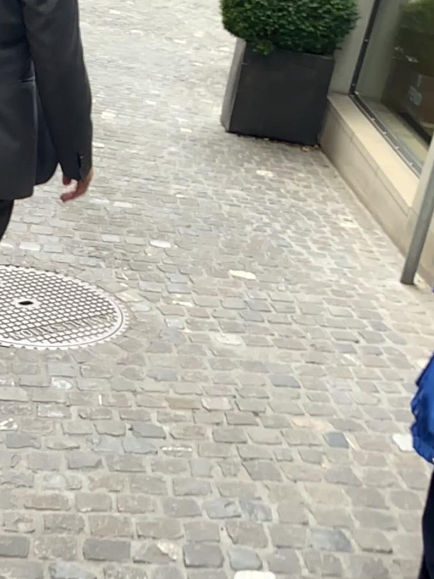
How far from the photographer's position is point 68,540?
89.6 inches

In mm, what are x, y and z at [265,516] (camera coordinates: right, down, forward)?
(118, 556, 2494)

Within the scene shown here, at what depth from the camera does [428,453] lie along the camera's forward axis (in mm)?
1819

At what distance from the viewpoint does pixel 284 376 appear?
3.27 metres

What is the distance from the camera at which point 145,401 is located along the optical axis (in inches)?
117

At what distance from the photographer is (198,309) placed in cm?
370

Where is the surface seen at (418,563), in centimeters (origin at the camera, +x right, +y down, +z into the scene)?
(37, 51, 189)

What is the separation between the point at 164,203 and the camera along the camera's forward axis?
4.90m

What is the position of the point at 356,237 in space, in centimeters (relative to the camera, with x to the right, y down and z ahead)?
(67, -25, 490)

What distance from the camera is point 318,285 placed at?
4.17 meters

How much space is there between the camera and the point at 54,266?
3.89 meters

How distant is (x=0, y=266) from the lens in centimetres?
379
